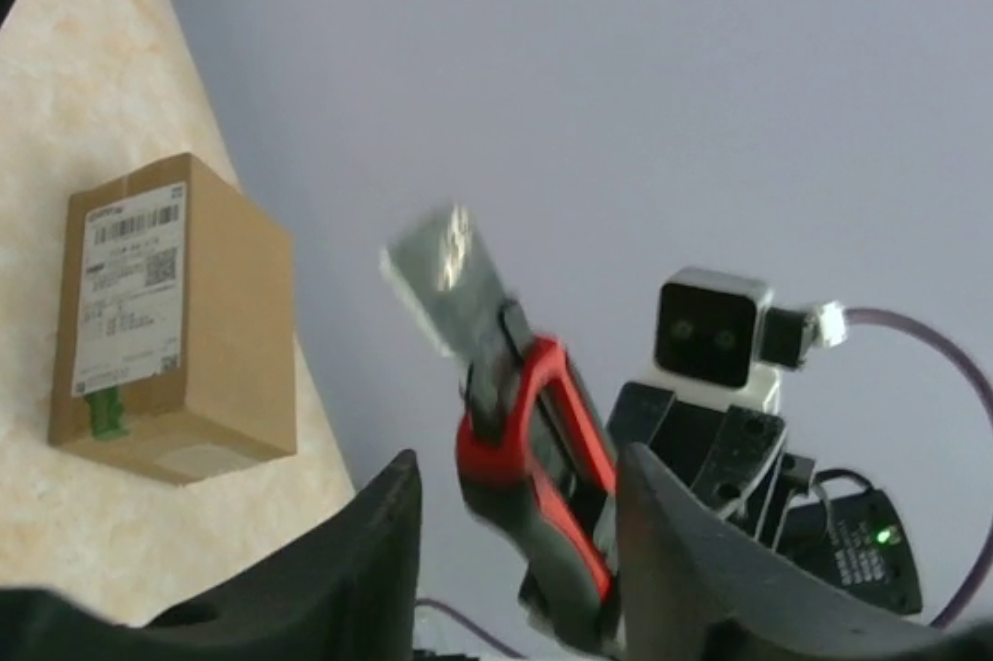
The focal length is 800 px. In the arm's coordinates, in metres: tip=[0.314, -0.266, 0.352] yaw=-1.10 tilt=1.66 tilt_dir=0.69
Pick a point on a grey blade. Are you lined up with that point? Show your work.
Grey blade: at (468, 297)
Where the gripper would land if lowered straight down: (512, 463)
Error right in the image ≈ -0.034 m
Error up in the image ≈ 0.003 m
Image right, in the arm's axes = (cos(yaw), sin(yaw)) = (cos(-1.10), sin(-1.10)) = (0.454, -0.891)
Image up, in the arm's axes = (-sin(yaw), cos(yaw)) = (0.891, 0.454)
Move = error right × image right + error up × image up = -0.034 × (0.454, -0.891) + 0.003 × (0.891, 0.454) = (-0.013, 0.032) m
Target = tip + move = (0.314, -0.266) + (-0.013, 0.032) = (0.301, -0.234) m
Distance to move = √((-0.013)² + 0.032²) = 0.035 m
Lined up (within 0.02 m)? 0.035 ≥ 0.02, so no
